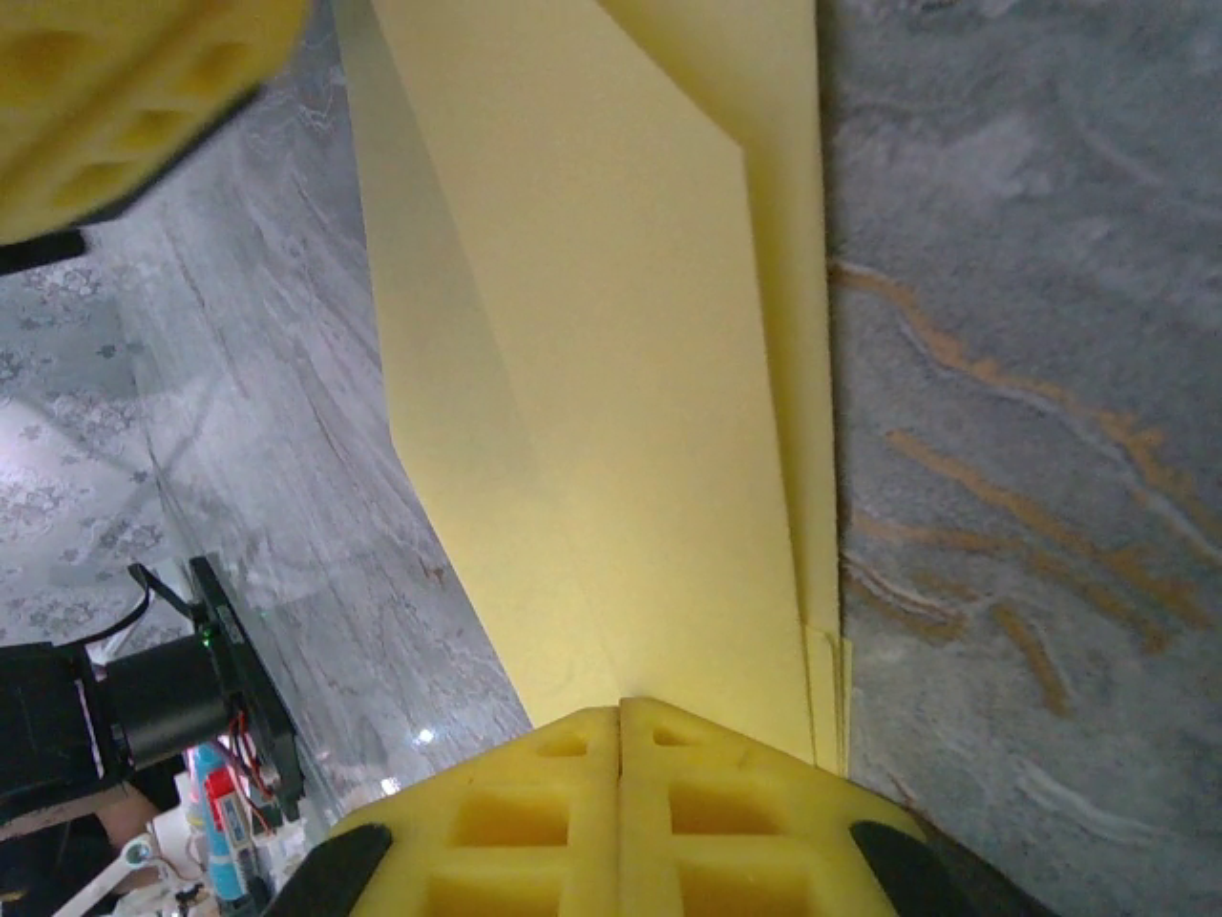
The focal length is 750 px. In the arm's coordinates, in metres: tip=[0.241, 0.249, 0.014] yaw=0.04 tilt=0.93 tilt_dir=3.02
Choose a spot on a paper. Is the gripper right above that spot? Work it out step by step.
Paper: at (569, 228)
Going straight down, the gripper lands at: (652, 725)
Error right in the image ≈ -0.009 m
Error up in the image ≈ 0.061 m
Image right, in the arm's axes = (cos(yaw), sin(yaw)) = (cos(0.04), sin(0.04)) = (0.999, 0.040)
Image up, in the arm's axes = (-sin(yaw), cos(yaw)) = (-0.040, 0.999)
Move = error right * image right + error up * image up = -0.009 * (0.999, 0.040) + 0.061 * (-0.040, 0.999) = (-0.011, 0.061) m
Goal = tip + move = (0.241, 0.249) + (-0.011, 0.061) = (0.230, 0.310) m
Length of the move = sqrt((-0.011)^2 + 0.061^2) = 0.062 m
Lined up (within 0.02 m)? 0.062 >= 0.02, so no
